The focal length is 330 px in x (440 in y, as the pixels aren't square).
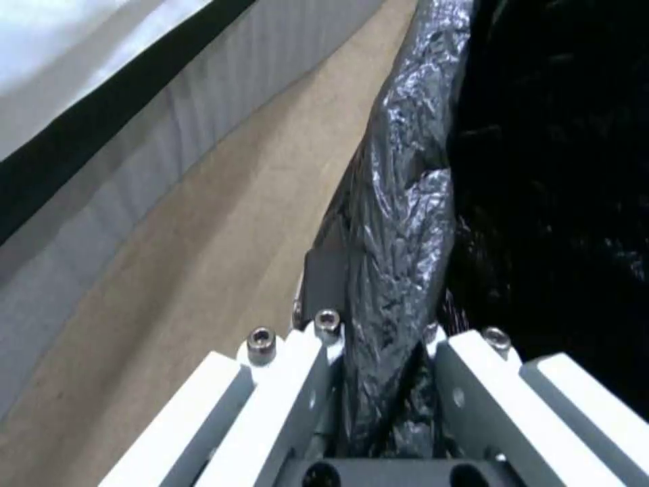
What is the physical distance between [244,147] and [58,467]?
43.8 cm

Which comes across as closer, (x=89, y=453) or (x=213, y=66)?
(x=89, y=453)

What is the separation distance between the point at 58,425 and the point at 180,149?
31.8cm

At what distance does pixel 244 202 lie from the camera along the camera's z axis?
1.862 ft

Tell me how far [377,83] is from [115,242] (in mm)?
598

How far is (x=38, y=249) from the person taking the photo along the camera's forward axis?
1.191 feet

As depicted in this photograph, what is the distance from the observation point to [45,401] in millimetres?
393

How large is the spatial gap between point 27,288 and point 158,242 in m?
0.167

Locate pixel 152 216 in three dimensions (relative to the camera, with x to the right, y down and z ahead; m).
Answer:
(-0.274, -0.031, 0.523)

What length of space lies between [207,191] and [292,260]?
6.86 inches

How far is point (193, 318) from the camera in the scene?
0.467 metres

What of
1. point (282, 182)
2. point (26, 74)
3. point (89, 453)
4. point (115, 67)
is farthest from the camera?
point (282, 182)

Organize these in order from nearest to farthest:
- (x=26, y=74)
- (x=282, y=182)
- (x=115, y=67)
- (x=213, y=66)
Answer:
1. (x=26, y=74)
2. (x=115, y=67)
3. (x=213, y=66)
4. (x=282, y=182)

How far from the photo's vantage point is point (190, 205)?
546 mm

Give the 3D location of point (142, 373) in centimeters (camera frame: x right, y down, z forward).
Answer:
(-23.6, 12.7, 42.4)

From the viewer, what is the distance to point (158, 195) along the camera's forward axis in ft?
1.721

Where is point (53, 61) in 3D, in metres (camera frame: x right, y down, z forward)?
(-0.164, -0.082, 0.197)

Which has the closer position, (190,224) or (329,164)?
(190,224)

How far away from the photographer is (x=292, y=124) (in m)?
0.673

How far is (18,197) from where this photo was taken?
25.4 cm

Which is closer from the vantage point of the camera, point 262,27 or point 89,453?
point 89,453

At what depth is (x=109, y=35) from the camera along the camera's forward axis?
0.231 metres

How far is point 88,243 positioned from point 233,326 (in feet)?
0.674
